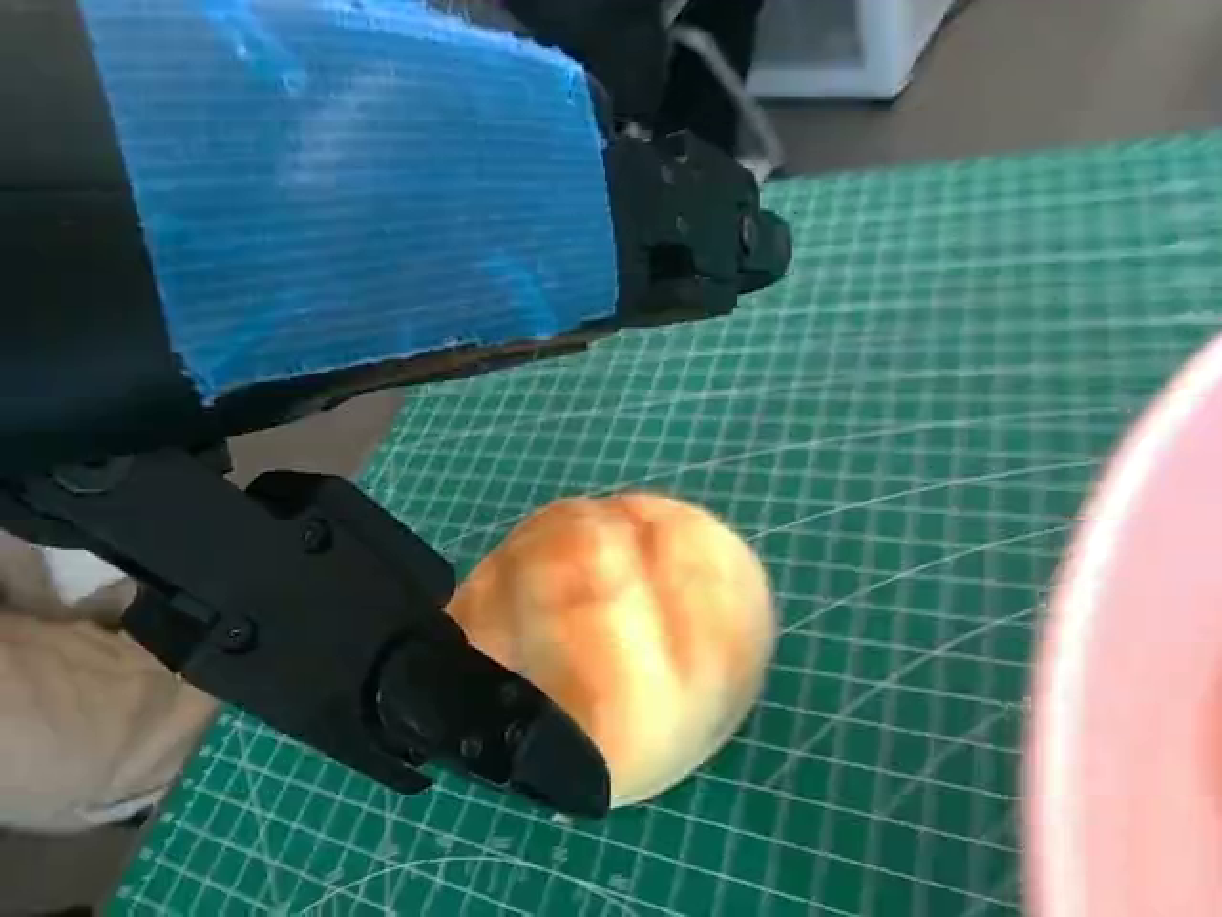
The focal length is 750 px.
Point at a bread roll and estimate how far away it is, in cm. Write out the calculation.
Pixel: (625, 600)
Edges: (538, 510), (730, 734)
Size in pixels = √((730 - 538)² + (734 - 510)²) = 295 px
Physical size ≈ 6.8 cm
Depth = focal length · physical size / size in pixels = 750 · 6.8 / 295 = 17.3 cm
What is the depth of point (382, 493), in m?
0.280
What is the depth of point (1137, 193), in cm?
25.0
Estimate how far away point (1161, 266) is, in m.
0.228
